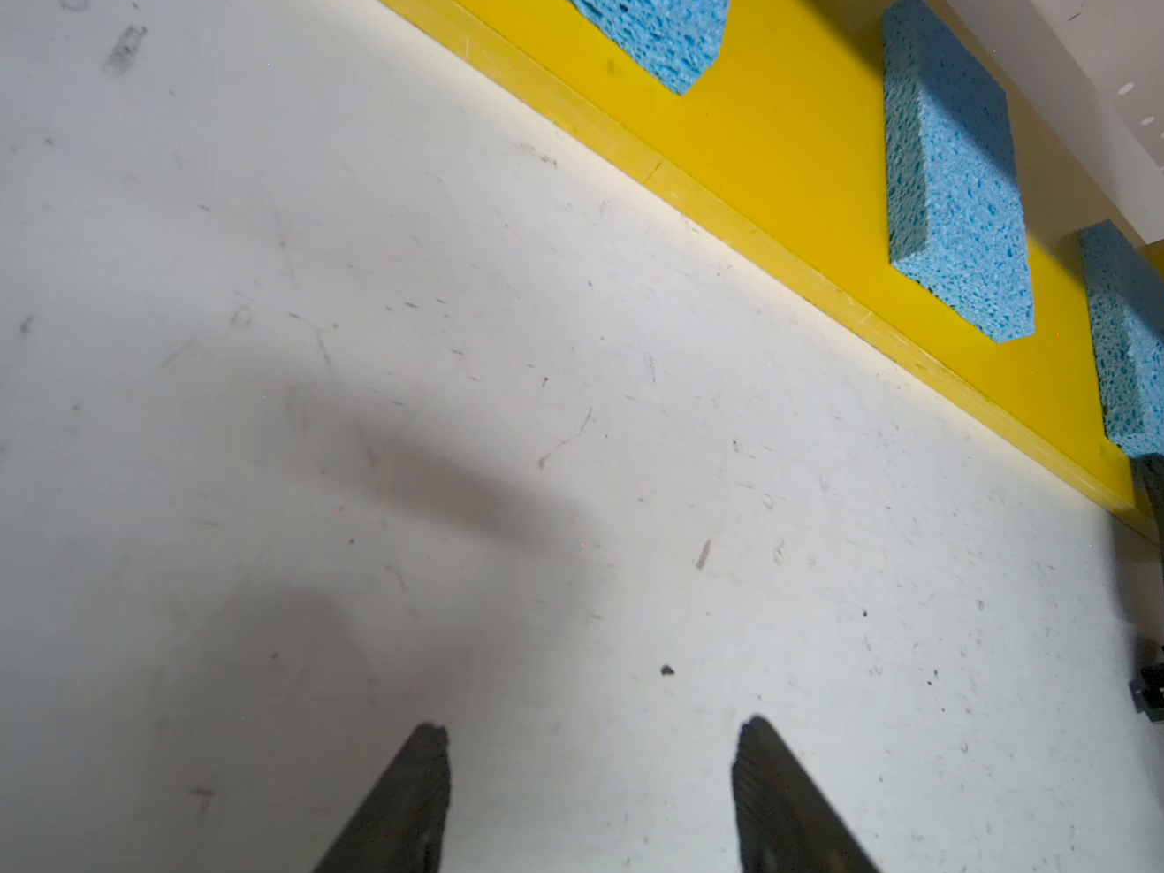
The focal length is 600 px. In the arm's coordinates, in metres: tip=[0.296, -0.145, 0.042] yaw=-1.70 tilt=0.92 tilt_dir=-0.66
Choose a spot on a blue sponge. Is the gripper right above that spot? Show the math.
Blue sponge: pixel (955, 205)
Going straight down, the gripper lands at: (503, 712)
Gap right in the image ~ 0.161 m
Gap up in the image ~ 0.151 m
Image right, in the arm's axes = (cos(yaw), sin(yaw)) = (cos(-1.70), sin(-1.70)) = (-0.129, -0.992)
Image up, in the arm's axes = (-sin(yaw), cos(yaw)) = (0.992, -0.129)
Move = gap right * image right + gap up * image up = 0.161 * (-0.129, -0.992) + 0.151 * (0.992, -0.129) = (0.129, -0.179) m
New position = tip + move = (0.296, -0.145) + (0.129, -0.179) = (0.425, -0.324) m
Length of the move = sqrt(0.129**2 + (-0.179)**2) = 0.221 m
Lined up (within 0.02 m)? 0.221 >= 0.02, so no
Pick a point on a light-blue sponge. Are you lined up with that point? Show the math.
Light-blue sponge: pixel (1137, 356)
Going straight down, the gripper lands at: (503, 712)
Gap right in the image ~ 0.324 m
Gap up in the image ~ 0.127 m
Image right, in the arm's axes = (cos(yaw), sin(yaw)) = (cos(-1.70), sin(-1.70)) = (-0.129, -0.992)
Image up, in the arm's axes = (-sin(yaw), cos(yaw)) = (0.992, -0.129)
Move = gap right * image right + gap up * image up = 0.324 * (-0.129, -0.992) + 0.127 * (0.992, -0.129) = (0.084, -0.338) m
New position = tip + move = (0.296, -0.145) + (0.084, -0.338) = (0.380, -0.483) m
Length of the move = sqrt(0.084**2 + (-0.338)**2) = 0.348 m
Lined up (within 0.02 m)? 0.348 >= 0.02, so no
